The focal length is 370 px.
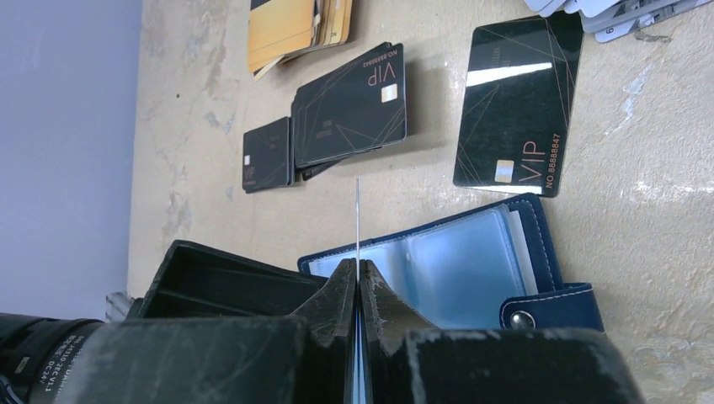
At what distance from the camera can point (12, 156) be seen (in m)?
0.547

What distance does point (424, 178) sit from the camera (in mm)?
213

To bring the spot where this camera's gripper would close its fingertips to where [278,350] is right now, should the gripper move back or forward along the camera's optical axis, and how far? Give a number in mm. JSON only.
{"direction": "back", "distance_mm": 116}

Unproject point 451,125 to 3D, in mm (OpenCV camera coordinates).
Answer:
(49, -45, 203)

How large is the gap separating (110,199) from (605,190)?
0.738m

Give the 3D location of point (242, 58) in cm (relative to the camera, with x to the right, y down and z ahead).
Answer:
(-12.2, -14.9, 36.5)

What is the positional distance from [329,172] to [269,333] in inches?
9.49

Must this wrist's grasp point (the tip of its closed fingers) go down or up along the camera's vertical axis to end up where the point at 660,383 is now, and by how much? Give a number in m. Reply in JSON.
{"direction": "down", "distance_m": 0.041}

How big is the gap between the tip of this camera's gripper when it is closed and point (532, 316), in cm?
7.4

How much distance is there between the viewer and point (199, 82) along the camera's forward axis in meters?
0.431

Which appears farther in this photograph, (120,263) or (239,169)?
(120,263)

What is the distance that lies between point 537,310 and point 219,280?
0.457 feet

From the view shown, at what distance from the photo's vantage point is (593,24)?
154mm

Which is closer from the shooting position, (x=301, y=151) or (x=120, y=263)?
(x=301, y=151)

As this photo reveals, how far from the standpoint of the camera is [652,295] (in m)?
0.141

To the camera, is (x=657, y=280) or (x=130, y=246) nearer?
(x=657, y=280)

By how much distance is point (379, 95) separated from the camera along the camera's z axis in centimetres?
20.8

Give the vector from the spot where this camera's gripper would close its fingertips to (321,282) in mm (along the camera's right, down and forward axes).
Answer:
(-19, 10, 29)

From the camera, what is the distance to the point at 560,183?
0.538 ft

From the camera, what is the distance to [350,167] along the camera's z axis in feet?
0.839

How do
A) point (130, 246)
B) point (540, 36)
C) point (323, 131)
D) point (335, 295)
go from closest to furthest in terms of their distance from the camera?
point (335, 295), point (540, 36), point (323, 131), point (130, 246)

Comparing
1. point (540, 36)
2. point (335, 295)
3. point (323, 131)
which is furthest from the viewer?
point (323, 131)

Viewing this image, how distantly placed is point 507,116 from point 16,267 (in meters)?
0.728

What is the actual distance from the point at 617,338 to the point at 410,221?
0.373ft

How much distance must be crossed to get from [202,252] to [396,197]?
115 mm

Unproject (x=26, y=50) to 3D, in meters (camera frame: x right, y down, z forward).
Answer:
(-0.514, -0.239, 0.551)

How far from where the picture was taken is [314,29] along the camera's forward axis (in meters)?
0.249
